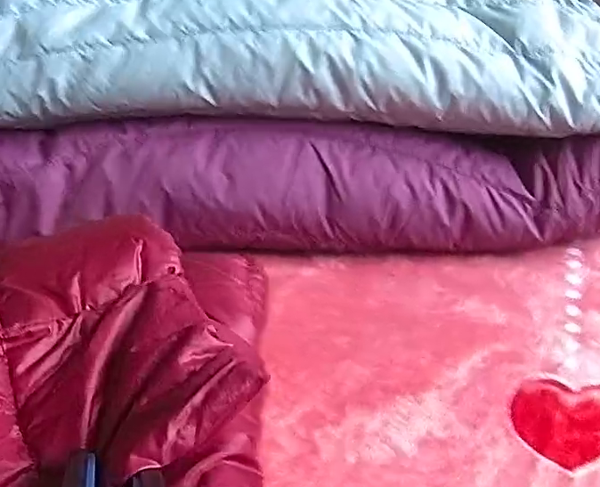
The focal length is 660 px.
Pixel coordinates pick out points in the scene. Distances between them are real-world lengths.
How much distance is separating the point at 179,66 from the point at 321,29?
76mm

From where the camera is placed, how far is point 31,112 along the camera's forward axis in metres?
0.331

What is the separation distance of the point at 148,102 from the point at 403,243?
0.494 ft

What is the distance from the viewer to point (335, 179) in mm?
327

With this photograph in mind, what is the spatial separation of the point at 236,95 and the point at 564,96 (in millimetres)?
180

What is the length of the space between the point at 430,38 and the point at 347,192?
9.7 centimetres

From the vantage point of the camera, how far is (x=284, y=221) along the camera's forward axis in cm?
32.9

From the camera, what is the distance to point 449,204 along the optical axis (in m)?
0.332

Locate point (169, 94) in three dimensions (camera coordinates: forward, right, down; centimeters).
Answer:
(32.7, -6.5, -7.8)

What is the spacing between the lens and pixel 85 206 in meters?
0.322

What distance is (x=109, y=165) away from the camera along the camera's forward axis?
0.323 metres

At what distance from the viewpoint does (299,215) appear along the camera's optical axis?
12.94 inches

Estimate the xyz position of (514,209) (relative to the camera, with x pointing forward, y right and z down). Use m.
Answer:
(0.337, 0.115, -0.020)

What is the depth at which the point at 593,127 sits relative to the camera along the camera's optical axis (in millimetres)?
342

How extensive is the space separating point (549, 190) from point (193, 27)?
8.10 inches

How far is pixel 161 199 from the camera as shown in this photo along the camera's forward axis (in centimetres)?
32.2

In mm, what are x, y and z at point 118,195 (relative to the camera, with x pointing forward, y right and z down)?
(322, -91, -25)
